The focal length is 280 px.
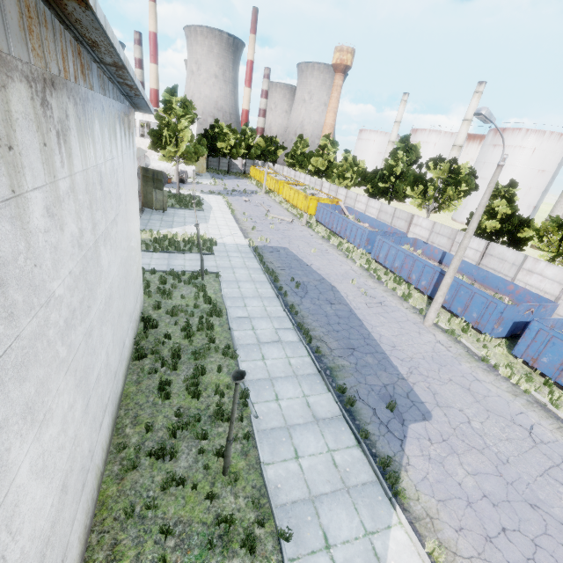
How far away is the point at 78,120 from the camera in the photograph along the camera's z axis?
4.72 meters

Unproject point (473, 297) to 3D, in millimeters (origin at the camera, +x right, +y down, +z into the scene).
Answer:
(11170, 946, 16359)

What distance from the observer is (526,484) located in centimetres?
827

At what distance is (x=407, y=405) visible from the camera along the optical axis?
10.3 m

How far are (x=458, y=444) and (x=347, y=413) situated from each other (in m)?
3.65

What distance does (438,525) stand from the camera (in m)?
6.91

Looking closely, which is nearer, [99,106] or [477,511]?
[99,106]

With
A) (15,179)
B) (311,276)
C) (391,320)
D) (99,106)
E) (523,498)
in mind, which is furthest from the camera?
(311,276)

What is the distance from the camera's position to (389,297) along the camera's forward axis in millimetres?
18562

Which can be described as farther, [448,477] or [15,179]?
[448,477]

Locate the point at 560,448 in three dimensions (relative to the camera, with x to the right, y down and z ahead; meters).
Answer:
(9.60, 5.73, 9.68)

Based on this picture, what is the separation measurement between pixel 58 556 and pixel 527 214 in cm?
6886

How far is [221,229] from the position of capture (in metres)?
26.2

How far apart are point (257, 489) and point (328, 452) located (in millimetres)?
2295

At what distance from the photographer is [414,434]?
9.21 meters

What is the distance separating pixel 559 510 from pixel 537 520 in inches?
37.8

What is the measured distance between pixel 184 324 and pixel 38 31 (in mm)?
10368

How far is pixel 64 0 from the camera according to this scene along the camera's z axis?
3.34 m

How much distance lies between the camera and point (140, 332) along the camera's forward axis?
35.9 ft

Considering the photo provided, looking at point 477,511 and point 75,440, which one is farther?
point 477,511

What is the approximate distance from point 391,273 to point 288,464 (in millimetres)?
18578

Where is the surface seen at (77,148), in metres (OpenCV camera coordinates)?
(-3.40, -2.22, 4.70)

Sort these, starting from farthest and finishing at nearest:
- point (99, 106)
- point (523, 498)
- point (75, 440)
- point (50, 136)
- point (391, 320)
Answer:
point (391, 320) → point (523, 498) → point (99, 106) → point (75, 440) → point (50, 136)
